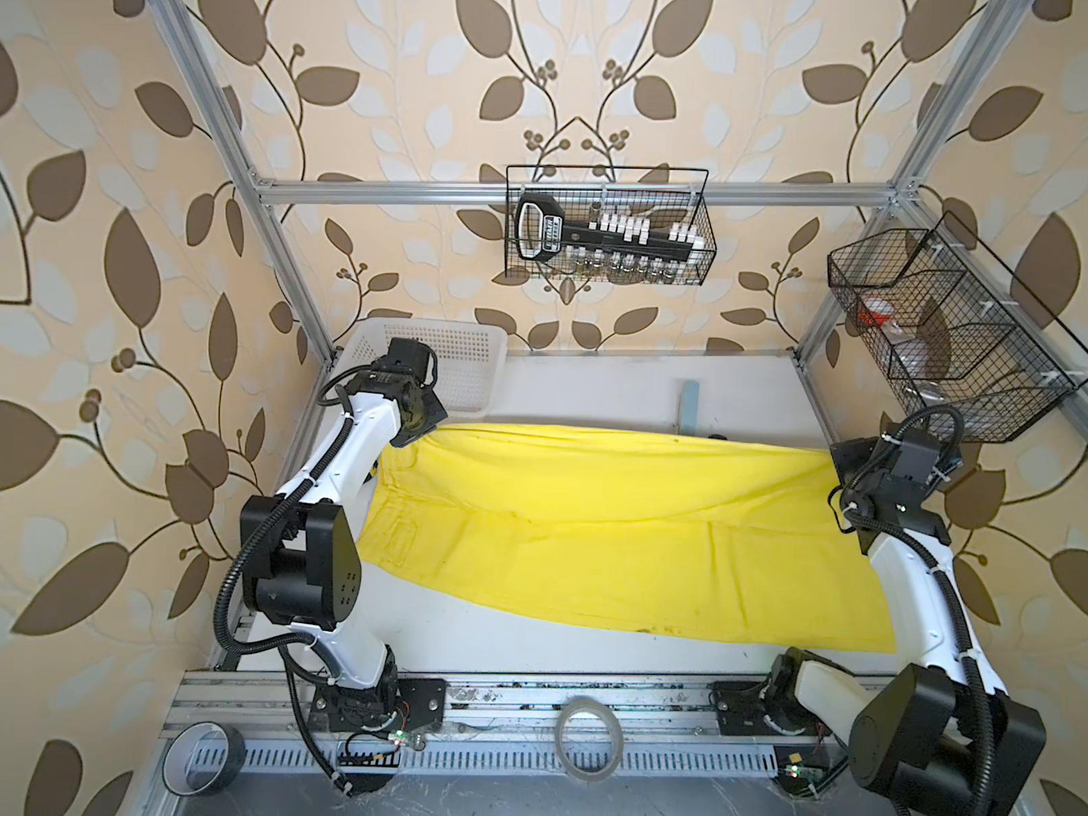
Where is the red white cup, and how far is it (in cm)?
(876, 311), 82.3 cm
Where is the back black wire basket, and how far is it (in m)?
(645, 224), 0.829 m
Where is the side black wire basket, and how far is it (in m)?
(968, 354), 0.746 m
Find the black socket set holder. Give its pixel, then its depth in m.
(542, 228), 0.862 m
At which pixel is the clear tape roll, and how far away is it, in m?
(584, 702), 0.780 m
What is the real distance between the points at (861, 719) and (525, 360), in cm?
92.6
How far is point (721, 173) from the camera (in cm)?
92.1
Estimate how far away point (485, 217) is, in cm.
98.6
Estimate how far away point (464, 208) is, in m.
0.97
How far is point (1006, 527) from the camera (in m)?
0.74
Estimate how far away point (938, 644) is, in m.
0.44
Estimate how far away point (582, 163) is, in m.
0.90
